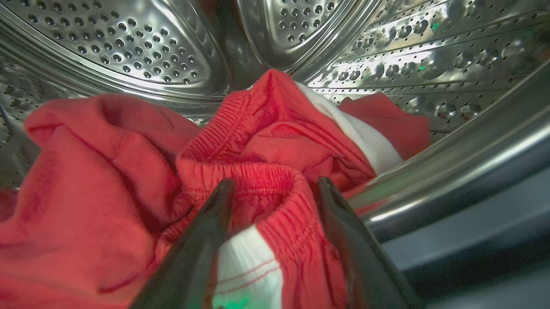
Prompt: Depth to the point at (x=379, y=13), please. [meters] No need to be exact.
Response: 0.31 meters

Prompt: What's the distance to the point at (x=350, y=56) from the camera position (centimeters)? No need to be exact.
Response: 37 centimeters

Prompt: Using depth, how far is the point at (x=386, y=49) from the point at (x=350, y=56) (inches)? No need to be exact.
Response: 3 inches

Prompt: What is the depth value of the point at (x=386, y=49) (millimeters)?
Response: 309 millimeters

